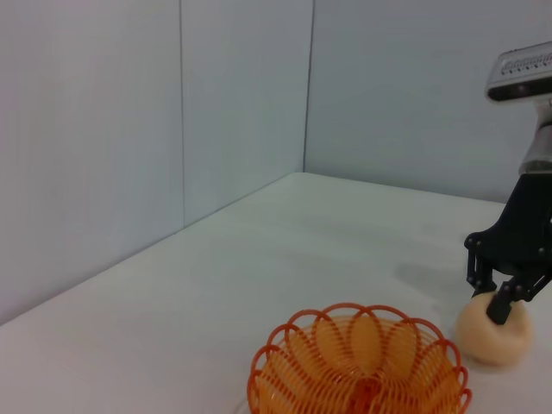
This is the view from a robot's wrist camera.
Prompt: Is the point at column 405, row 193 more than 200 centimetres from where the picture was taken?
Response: No.

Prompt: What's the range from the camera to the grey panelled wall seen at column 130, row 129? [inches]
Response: 22.8

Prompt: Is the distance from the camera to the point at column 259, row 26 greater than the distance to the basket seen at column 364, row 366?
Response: Yes.

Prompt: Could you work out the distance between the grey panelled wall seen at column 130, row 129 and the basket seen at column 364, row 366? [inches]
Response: 13.8

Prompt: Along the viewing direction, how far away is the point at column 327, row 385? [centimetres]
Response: 39.9

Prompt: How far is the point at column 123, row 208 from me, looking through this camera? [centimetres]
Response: 59.4

